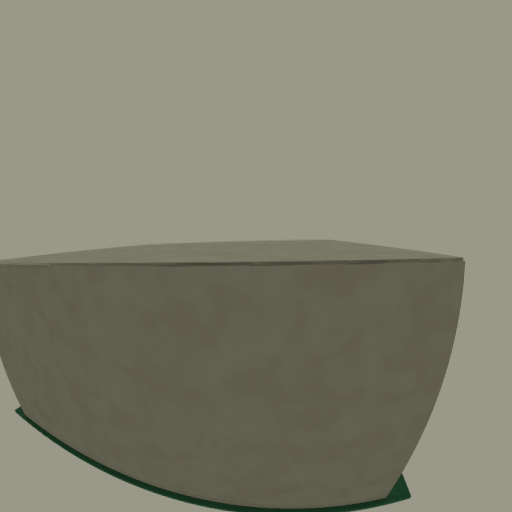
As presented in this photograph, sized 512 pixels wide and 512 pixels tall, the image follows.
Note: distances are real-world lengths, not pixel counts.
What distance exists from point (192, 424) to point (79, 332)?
1.16 meters

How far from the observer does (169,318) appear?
1378 millimetres

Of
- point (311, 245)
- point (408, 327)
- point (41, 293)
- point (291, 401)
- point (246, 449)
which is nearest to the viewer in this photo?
point (408, 327)

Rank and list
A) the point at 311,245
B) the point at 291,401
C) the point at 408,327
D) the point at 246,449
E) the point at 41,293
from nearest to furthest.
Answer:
the point at 408,327
the point at 291,401
the point at 246,449
the point at 41,293
the point at 311,245

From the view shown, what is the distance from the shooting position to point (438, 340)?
46.38 inches

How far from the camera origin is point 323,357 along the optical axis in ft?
4.20

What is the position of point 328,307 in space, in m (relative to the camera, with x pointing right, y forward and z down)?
(0.399, 1.253, 0.283)

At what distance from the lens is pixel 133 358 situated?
1452 mm

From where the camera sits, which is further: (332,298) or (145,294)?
(145,294)

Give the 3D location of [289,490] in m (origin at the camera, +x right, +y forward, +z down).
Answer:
(0.310, 1.431, 2.167)

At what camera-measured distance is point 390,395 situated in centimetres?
124.8

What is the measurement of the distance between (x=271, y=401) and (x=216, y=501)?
70.35 inches

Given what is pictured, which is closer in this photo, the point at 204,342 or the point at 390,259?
the point at 390,259

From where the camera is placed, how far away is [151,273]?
1367mm

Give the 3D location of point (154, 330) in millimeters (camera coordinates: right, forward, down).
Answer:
(-658, 1402, 483)

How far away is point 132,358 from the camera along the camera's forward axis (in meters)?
1.45

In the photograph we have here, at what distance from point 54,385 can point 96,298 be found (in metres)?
1.55

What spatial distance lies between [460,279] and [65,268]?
2842 mm

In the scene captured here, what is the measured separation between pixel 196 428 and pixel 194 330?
871 millimetres

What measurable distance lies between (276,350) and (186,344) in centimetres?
55.8

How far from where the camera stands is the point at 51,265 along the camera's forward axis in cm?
150.1

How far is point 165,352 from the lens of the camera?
1408mm

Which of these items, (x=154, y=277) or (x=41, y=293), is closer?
(x=154, y=277)
